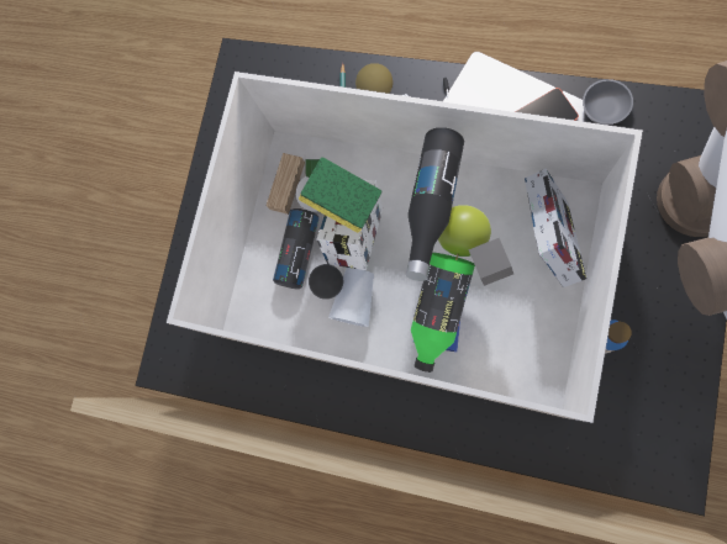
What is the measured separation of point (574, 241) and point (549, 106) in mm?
270

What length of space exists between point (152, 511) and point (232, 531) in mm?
229

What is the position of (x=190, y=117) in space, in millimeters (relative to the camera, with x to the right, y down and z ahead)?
(-517, -461, 1991)

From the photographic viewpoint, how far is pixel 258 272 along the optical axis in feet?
3.938

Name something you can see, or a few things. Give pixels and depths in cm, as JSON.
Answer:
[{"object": "block", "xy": [285, 183], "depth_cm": 119.2}, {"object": "bowl", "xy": [607, 101], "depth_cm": 117.1}, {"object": "cup", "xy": [354, 297], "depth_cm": 110.4}, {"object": "ball", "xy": [374, 79], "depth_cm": 117.1}]

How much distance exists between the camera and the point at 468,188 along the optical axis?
3.864 feet

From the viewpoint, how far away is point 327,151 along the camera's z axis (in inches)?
48.22

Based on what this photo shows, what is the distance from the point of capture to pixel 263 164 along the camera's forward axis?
1.224 m

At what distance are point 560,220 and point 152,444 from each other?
4.281 feet

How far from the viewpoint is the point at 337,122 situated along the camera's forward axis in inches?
44.71

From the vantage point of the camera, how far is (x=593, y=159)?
41.55 inches

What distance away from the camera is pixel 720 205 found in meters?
0.857

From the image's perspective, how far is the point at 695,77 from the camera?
1814 mm

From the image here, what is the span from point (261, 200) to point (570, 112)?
0.563 meters

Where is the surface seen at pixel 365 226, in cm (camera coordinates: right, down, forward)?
(0.3, -7.3, 106.8)
